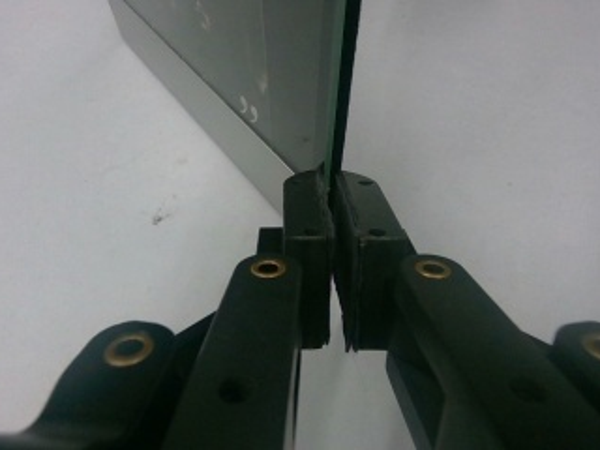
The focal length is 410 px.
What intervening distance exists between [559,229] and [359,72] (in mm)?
95

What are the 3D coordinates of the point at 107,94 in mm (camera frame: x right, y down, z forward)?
(-89, -60, 188)

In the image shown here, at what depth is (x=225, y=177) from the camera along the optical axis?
0.15 meters

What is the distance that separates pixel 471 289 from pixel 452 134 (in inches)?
3.63

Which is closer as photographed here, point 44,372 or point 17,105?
point 44,372

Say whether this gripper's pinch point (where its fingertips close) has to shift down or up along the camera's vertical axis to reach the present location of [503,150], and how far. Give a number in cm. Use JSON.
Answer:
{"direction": "up", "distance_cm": 2.1}

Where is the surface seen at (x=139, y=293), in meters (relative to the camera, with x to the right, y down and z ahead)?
(-0.055, 0.023, 0.139)

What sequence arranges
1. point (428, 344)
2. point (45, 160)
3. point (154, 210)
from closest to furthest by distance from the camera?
1. point (428, 344)
2. point (154, 210)
3. point (45, 160)

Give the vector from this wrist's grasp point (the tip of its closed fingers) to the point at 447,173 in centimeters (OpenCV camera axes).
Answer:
(4.5, -1.3, 3.0)

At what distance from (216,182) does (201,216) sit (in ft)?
0.05

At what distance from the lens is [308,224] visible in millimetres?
85

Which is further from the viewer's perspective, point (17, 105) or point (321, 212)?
point (17, 105)

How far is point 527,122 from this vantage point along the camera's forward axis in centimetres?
14.1

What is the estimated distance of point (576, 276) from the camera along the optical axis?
4.56 inches

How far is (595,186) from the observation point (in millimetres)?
127

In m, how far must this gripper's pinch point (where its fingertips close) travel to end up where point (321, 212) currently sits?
0.02

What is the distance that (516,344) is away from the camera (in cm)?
5.6

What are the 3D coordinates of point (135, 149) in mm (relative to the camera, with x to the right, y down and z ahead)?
(-68, -32, 169)

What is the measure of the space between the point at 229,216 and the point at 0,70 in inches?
6.55

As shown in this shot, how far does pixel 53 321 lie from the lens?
0.461ft

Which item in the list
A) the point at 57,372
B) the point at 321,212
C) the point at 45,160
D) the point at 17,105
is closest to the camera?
the point at 321,212

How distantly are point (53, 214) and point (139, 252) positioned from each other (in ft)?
0.15

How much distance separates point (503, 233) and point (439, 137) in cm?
4.1

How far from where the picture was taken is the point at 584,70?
0.15m

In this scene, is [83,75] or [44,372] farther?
[83,75]

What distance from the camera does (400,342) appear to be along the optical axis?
0.253 feet

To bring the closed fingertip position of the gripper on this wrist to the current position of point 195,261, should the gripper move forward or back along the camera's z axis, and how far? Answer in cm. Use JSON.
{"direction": "forward", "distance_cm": 3.3}
